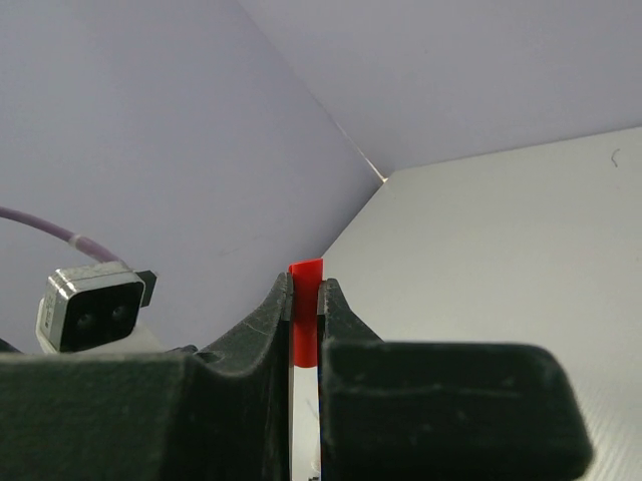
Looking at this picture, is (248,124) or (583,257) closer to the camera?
(583,257)

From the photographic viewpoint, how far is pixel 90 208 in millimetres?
673

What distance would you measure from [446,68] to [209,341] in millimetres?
650

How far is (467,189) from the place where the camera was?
643 mm

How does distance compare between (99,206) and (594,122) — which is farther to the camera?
(99,206)

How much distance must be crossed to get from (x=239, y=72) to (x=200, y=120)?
5.14 inches

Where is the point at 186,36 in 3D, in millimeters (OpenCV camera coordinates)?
(-269, -380, 737)

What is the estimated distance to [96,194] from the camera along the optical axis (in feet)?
2.221

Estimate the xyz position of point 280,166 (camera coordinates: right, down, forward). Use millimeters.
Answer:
(-103, -150, 839)

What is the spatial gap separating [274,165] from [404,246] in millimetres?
346

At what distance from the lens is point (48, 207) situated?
2.111 ft

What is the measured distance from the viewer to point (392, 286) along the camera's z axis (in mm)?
587

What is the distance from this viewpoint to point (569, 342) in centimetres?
34.7

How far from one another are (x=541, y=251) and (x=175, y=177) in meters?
0.619

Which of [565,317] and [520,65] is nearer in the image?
[565,317]

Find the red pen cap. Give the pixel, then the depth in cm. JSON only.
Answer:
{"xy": [305, 301], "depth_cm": 14.3}

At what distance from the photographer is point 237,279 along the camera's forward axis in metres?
0.801

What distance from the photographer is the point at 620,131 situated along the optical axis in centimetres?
50.1
